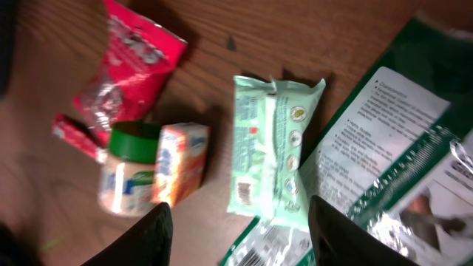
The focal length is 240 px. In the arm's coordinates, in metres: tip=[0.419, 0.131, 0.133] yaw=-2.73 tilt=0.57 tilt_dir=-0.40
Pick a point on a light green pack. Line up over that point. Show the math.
Light green pack: pixel (275, 104)
Going straight down, the gripper lands at: (289, 171)
Offset right in the image ≈ -0.011 m
Offset up in the image ≈ 0.055 m
Image right, in the arm's axes = (cos(yaw), sin(yaw)) = (cos(-2.73), sin(-2.73)) = (-0.916, -0.400)
Image up, in the arm's axes = (-sin(yaw), cos(yaw)) = (0.400, -0.916)
Move = offset right × image right + offset up × image up = -0.011 × (-0.916, -0.400) + 0.055 × (0.400, -0.916) = (0.032, -0.046) m
Goal = tip + move = (0.419, 0.131) + (0.032, -0.046) = (0.451, 0.085) m
Distance to move = √(0.032² + (-0.046)²) = 0.056 m
Lined up already (within 0.02 m)? 0.056 ≥ 0.02, so no
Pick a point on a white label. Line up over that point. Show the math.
White label: pixel (395, 109)
Going straight down, the gripper lands at: (289, 171)
Offset right in the image ≈ 0.075 m
Offset up in the image ≈ 0.049 m
Image right, in the arm's axes = (cos(yaw), sin(yaw)) = (cos(-2.73), sin(-2.73)) = (-0.916, -0.400)
Image up, in the arm's axes = (-sin(yaw), cos(yaw)) = (0.400, -0.916)
Move = offset right × image right + offset up × image up = 0.075 × (-0.916, -0.400) + 0.049 × (0.400, -0.916) = (-0.049, -0.075) m
Goal = tip + move = (0.419, 0.131) + (-0.049, -0.075) = (0.370, 0.056) m
Distance to move = √((-0.049)² + (-0.075)²) = 0.090 m
Lined up already (within 0.02 m)? 0.090 ≥ 0.02, so no
